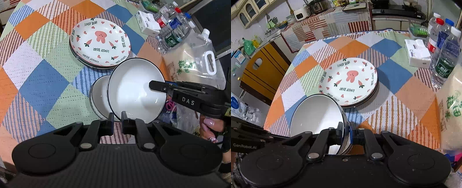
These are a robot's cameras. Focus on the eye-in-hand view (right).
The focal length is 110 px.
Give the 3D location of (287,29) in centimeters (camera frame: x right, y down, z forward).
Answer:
(-86.7, -106.5, 120.1)

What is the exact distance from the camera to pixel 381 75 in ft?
1.220

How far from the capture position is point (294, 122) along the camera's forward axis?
174 millimetres

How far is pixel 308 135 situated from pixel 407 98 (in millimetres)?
320

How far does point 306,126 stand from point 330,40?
604 millimetres

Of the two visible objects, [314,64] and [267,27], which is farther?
[267,27]

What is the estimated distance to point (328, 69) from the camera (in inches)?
15.45

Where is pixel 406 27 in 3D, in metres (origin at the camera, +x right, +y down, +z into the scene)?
(0.761, -0.901, 0.945)

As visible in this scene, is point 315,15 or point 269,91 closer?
point 269,91

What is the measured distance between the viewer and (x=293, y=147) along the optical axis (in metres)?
0.060

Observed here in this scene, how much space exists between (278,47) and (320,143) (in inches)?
33.42

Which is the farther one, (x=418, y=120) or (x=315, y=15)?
(x=315, y=15)

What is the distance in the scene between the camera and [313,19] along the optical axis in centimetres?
106.8

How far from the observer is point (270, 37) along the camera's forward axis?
1456 mm

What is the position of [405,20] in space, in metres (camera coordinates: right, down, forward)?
(0.729, -0.953, 0.867)

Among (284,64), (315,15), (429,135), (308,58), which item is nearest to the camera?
(429,135)

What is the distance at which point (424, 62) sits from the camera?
1.019ft

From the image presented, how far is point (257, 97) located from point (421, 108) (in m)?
0.850

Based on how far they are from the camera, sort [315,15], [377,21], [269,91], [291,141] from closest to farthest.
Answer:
[291,141] < [269,91] < [377,21] < [315,15]

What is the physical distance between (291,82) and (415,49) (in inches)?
23.21

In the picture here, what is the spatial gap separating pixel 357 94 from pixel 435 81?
11.32 inches

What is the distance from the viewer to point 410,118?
271 millimetres

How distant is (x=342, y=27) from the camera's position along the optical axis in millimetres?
1149
